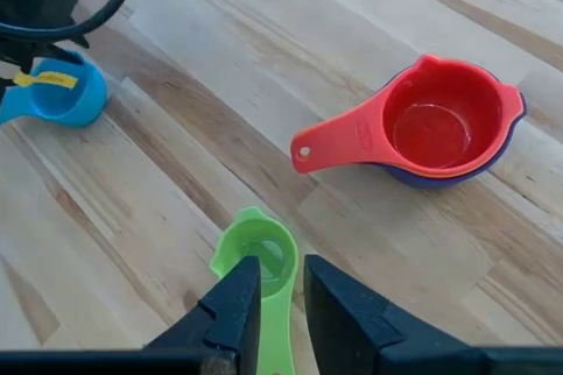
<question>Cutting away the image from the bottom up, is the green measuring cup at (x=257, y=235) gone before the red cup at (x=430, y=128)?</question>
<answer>yes</answer>
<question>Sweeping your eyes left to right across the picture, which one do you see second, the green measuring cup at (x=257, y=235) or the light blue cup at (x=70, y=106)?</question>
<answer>the green measuring cup</answer>
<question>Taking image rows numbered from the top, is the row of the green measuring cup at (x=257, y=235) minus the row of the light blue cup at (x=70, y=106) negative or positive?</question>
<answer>positive</answer>
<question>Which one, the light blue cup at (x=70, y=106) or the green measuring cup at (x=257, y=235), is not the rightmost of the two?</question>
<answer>the light blue cup</answer>
